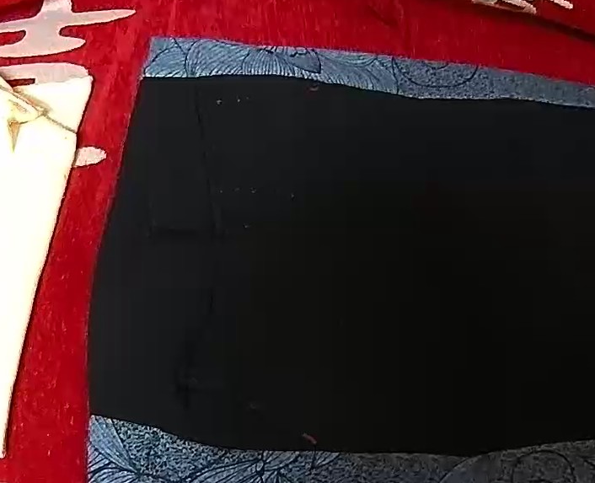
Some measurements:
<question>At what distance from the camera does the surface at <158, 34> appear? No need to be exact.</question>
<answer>roughly 32 cm</answer>
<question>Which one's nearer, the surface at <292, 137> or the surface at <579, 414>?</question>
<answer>the surface at <579, 414></answer>
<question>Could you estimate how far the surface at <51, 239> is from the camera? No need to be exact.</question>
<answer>roughly 26 cm</answer>
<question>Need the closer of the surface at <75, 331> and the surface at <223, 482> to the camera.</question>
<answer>the surface at <223, 482></answer>
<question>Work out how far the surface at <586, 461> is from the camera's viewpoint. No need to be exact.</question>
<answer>roughly 20 cm</answer>
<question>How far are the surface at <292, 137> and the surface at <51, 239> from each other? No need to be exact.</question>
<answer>roughly 14 cm</answer>
